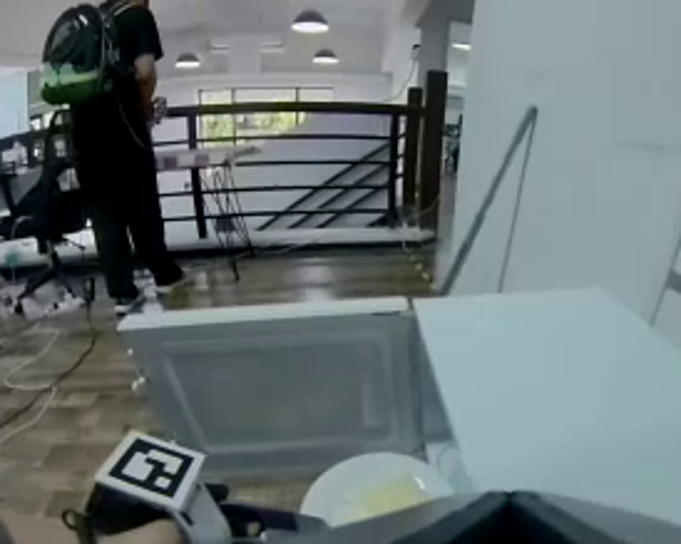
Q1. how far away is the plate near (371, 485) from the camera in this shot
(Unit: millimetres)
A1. 369

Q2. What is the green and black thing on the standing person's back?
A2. A backpack

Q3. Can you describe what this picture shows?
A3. A hand-held gripper with a square marker is near a plate and a white appliance with its door open, while a person stands by a dark railing in a bright indoor space.

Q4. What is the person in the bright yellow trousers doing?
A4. The trousers are black, not yellow; the person is standing.

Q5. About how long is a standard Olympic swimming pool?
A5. An Olympic swimming pool is 50 metres long.

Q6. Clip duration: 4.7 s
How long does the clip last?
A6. 4.7 seconds

